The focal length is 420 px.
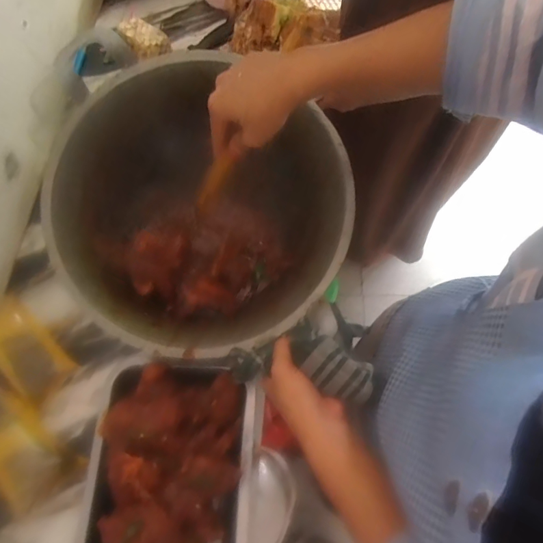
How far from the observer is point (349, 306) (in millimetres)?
1246

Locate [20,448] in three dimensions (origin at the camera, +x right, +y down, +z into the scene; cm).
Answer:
(-29.9, 21.0, 49.9)

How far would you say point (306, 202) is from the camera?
54.9 centimetres

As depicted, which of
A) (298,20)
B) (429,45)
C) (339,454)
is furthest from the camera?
(298,20)

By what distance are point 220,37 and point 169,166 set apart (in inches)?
14.44

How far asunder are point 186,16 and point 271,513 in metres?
1.043

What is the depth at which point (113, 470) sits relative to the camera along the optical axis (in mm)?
429

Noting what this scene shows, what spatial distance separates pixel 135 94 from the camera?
0.522 metres

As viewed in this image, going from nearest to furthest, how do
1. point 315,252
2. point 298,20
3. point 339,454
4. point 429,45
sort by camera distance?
point 429,45, point 339,454, point 315,252, point 298,20

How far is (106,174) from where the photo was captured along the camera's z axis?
54.8 centimetres

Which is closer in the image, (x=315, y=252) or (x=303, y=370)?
(x=303, y=370)

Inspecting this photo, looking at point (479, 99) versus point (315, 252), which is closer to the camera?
point (479, 99)

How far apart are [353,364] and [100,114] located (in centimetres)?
42.2

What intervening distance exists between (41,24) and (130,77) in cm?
25.5

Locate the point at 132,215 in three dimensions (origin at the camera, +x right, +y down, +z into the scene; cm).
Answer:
(-19.4, -7.8, 58.5)

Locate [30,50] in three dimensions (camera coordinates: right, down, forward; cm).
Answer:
(-35.6, -32.6, 61.9)

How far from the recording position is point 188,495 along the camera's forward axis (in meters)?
0.436

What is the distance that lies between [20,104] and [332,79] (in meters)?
0.512

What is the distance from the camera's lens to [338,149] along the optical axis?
50.8 centimetres

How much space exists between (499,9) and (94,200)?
47.8cm

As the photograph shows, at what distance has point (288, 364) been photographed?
0.421 meters

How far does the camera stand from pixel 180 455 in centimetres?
45.4

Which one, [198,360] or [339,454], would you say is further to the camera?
[198,360]
